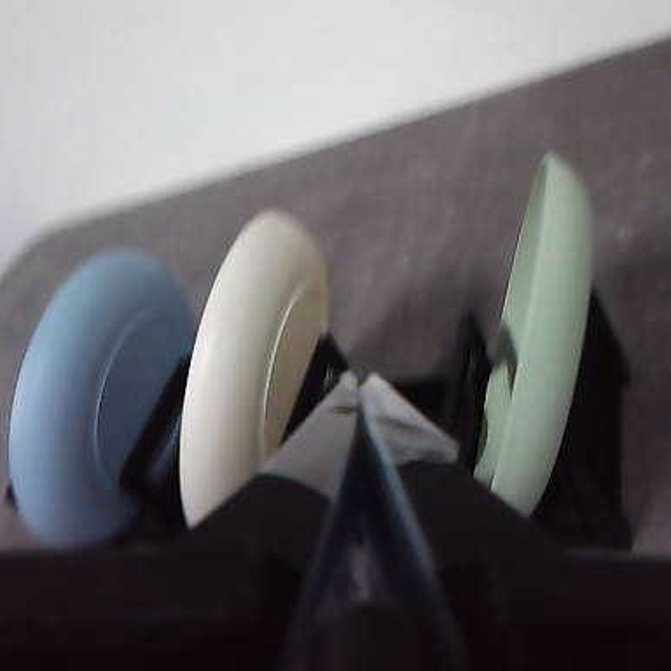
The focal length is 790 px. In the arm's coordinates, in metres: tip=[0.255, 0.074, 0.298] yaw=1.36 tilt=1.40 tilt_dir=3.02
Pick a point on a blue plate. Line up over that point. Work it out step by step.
Blue plate: pixel (98, 388)
Where the gripper would land: below the image
Error right in the image: about -0.237 m
Error up in the image: about 0.253 m
Image right, in the arm's axes = (cos(yaw), sin(yaw)) = (cos(1.36), sin(1.36)) = (0.209, 0.978)
Image up, in the arm's axes = (-sin(yaw), cos(yaw)) = (-0.978, 0.209)
Move = error right * image right + error up * image up = -0.237 * (0.209, 0.978) + 0.253 * (-0.978, 0.209) = (-0.297, -0.179) m
New position = tip + move = (0.255, 0.074) + (-0.297, -0.179) = (-0.042, -0.105) m
Distance to move = sqrt((-0.297)^2 + (-0.179)^2) = 0.347 m
Lined up before moving (within 0.02 m)? 0.347 >= 0.02, so no
